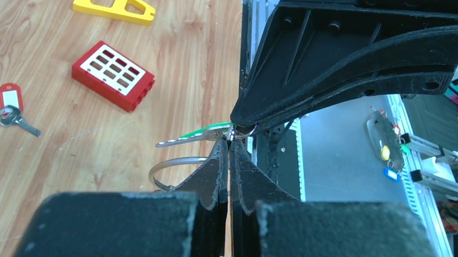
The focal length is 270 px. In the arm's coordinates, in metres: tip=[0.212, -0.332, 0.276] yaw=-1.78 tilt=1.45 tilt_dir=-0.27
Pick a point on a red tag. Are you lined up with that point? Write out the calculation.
Red tag: pixel (10, 93)
Where the gripper would land, going straight down: (142, 215)
Gap right in the image ≈ -0.192 m
Gap up in the image ≈ 0.130 m
Image right, in the arm's axes = (cos(yaw), sin(yaw)) = (cos(-1.78), sin(-1.78)) = (-0.208, -0.978)
Image up, in the arm's axes = (-sin(yaw), cos(yaw)) = (0.978, -0.208)
Move = gap right × image right + gap up × image up = -0.192 × (-0.208, -0.978) + 0.130 × (0.978, -0.208) = (0.167, 0.161) m
Target = tip + move = (0.212, -0.332) + (0.167, 0.161) = (0.379, -0.171) m
Length of the move = √(0.167² + 0.161²) = 0.232 m
Lined up (within 0.02 m)? 0.232 ≥ 0.02, so no
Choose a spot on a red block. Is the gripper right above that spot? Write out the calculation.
Red block: pixel (104, 69)
Where the gripper would land, going straight down: (142, 215)
Gap right in the image ≈ -0.094 m
Gap up in the image ≈ 0.187 m
Image right, in the arm's axes = (cos(yaw), sin(yaw)) = (cos(-1.78), sin(-1.78)) = (-0.208, -0.978)
Image up, in the arm's axes = (-sin(yaw), cos(yaw)) = (0.978, -0.208)
Move = gap right × image right + gap up × image up = -0.094 × (-0.208, -0.978) + 0.187 × (0.978, -0.208) = (0.202, 0.053) m
Target = tip + move = (0.212, -0.332) + (0.202, 0.053) = (0.414, -0.279) m
Length of the move = √(0.202² + 0.053²) = 0.209 m
Lined up (within 0.02 m)? 0.209 ≥ 0.02, so no
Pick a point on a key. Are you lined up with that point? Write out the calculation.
Key: pixel (8, 116)
Where the gripper would land, going straight down: (142, 215)
Gap right in the image ≈ -0.182 m
Gap up in the image ≈ 0.097 m
Image right, in the arm's axes = (cos(yaw), sin(yaw)) = (cos(-1.78), sin(-1.78)) = (-0.208, -0.978)
Image up, in the arm's axes = (-sin(yaw), cos(yaw)) = (0.978, -0.208)
Move = gap right × image right + gap up × image up = -0.182 × (-0.208, -0.978) + 0.097 × (0.978, -0.208) = (0.133, 0.158) m
Target = tip + move = (0.212, -0.332) + (0.133, 0.158) = (0.345, -0.174) m
Length of the move = √(0.133² + 0.158²) = 0.207 m
Lined up (within 0.02 m)? 0.207 ≥ 0.02, so no
